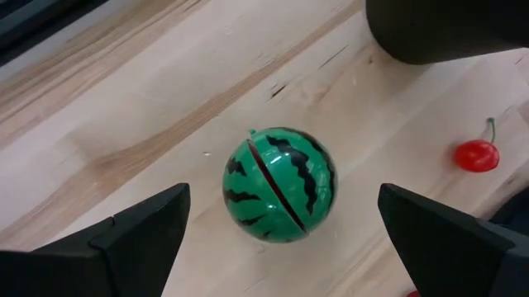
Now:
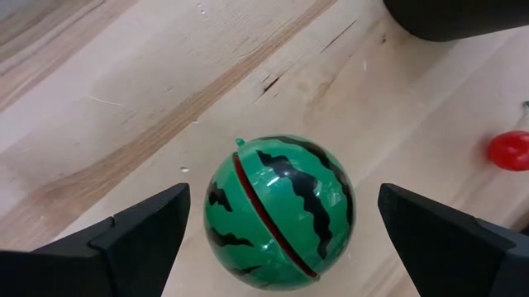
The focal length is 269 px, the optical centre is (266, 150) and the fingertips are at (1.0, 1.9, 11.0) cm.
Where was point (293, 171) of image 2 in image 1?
[292, 150]
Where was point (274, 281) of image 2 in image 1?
[273, 230]
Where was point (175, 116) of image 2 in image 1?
[202, 111]
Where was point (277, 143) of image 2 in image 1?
[281, 131]
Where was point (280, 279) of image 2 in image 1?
[278, 229]
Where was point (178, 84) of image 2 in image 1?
[205, 87]
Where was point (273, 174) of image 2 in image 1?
[277, 152]
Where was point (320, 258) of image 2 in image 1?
[308, 213]
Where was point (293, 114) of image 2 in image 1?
[294, 115]
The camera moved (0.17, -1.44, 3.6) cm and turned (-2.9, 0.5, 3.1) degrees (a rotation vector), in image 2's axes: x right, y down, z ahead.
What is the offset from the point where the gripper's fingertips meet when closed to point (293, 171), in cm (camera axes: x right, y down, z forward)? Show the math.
Same point in image 1: (292, 150)
Lens distortion: small
Corrected for the turn = (292, 150) rotated by (2.9, -0.5, -3.1) degrees = (289, 135)
Parallax in y = 135 - 171 = -36 px
Pixels from centre = 135 - 150 = -15 px
Depth = (focal length * move down - pixels from centre * move ahead) / parallax = (269 * (-1.44) - (-15) * 3.6) / (-36) = (-387.36 - (-54)) / (-36) = -333.36 / (-36) = 9.3 cm
Right of the camera = (x - centre x) * depth / focal length = (293 - 266) * 9.3 / 269 = 0.9 cm
Down from the camera = (y - centre y) * depth / focal length = (171 - 150) * 9.3 / 269 = 0.7 cm
From the fingertips = (right, down, depth) - fingertips = (0.9, 0.7, 9.3) - (1.0, 1.9, 11.0) = (-0.1, -1.2, -1.7) cm
Would the fingertips close on that exact spot? maybe
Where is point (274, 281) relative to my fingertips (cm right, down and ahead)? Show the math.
Same point in image 1: (273, 230)
Lens distortion: small
Corrected for the turn = (273, 230) rotated by (2.9, -0.5, -3.1) degrees = (274, 215)
Parallax in y = 215 - 281 = -66 px
Pixels from centre = 215 - 150 = 65 px
Depth = (focal length * move down - pixels from centre * move ahead) / parallax = (269 * (-1.44) - 65 * 3.6) / (-66) = (-387.36 - 234) / (-66) = -621.36 / (-66) = 9.4 cm
Right of the camera = (x - centre x) * depth / focal length = (274 - 266) * 9.4 / 269 = 0.3 cm
Down from the camera = (y - centre y) * depth / focal length = (281 - 150) * 9.4 / 269 = 4.6 cm
From the fingertips = (right, down, depth) - fingertips = (0.3, 4.6, 9.4) - (1.0, 1.9, 11.0) = (-0.7, 2.7, -1.6) cm
Would the fingertips close on that exact spot? no
